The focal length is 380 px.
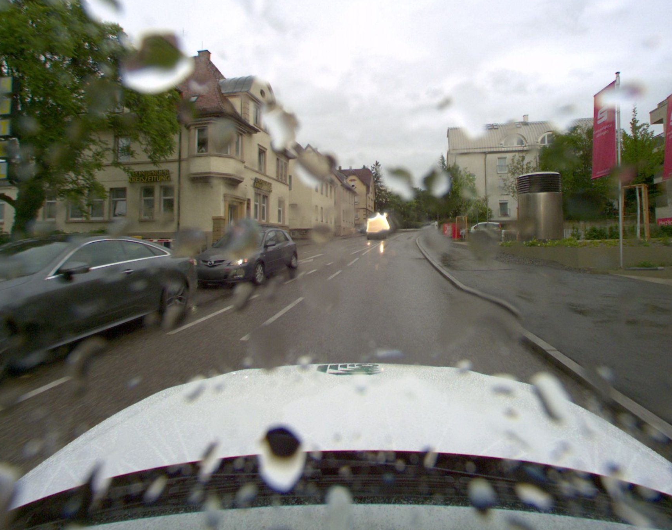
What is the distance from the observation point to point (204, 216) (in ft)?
72.9

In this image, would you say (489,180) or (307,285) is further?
(489,180)

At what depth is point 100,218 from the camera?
2413 centimetres

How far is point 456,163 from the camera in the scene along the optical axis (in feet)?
162

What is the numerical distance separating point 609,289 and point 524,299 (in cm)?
261

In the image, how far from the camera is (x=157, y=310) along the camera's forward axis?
6.16 m

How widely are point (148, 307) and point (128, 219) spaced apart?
805 inches

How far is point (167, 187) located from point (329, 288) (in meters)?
18.0

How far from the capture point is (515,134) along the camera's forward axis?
47.6 metres

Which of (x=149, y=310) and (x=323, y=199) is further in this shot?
(x=323, y=199)

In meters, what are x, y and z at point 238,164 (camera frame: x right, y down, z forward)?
(-5.88, -6.05, 22.53)

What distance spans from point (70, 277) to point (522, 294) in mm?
7510

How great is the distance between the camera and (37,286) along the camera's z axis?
421 centimetres

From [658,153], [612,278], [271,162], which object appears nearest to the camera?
[612,278]

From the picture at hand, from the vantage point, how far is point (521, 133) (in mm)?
47400

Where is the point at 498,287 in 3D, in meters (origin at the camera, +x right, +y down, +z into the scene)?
(3.68, 0.47, 8.65)

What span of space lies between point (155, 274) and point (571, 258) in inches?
491

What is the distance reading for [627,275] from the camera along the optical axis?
1039 cm

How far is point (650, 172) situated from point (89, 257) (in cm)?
1764

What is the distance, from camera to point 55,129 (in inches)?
512

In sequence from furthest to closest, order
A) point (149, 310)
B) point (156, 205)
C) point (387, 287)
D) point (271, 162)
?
point (271, 162)
point (156, 205)
point (387, 287)
point (149, 310)

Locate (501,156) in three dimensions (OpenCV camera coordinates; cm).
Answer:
(2129, -1383, 4707)

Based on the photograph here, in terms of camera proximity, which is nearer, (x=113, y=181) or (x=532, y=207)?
(x=532, y=207)
